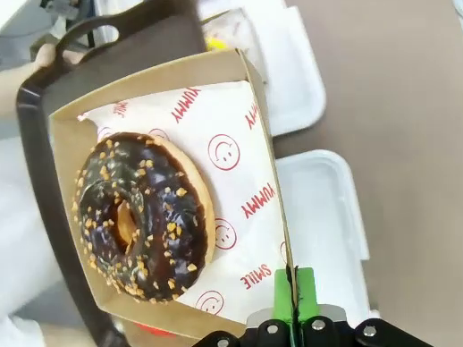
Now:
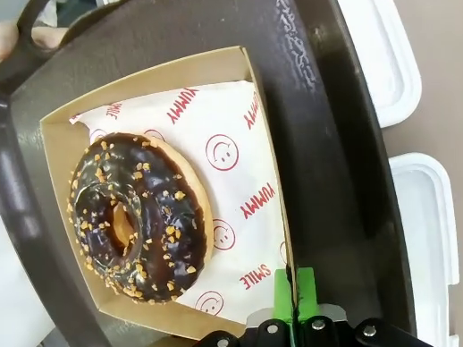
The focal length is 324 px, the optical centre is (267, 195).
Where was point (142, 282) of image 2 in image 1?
moved
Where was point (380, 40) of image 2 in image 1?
[295, 65]
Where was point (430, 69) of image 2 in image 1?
[336, 85]
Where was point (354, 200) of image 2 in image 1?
hidden
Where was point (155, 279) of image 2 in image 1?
moved
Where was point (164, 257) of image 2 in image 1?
moved
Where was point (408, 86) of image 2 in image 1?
[313, 98]
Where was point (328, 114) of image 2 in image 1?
hidden
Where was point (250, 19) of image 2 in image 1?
[171, 59]
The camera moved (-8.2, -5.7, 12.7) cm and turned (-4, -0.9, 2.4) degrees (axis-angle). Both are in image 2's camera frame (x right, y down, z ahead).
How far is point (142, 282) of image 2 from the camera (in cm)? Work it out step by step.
Same point in image 1: it moved, so can't triangulate
Depth by eye ≈ 14.5 cm
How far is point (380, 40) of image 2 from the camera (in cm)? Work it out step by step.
Same point in image 1: (295, 65)
Lens distortion: too large to triangulate
Depth by eye ≈ 30.8 cm
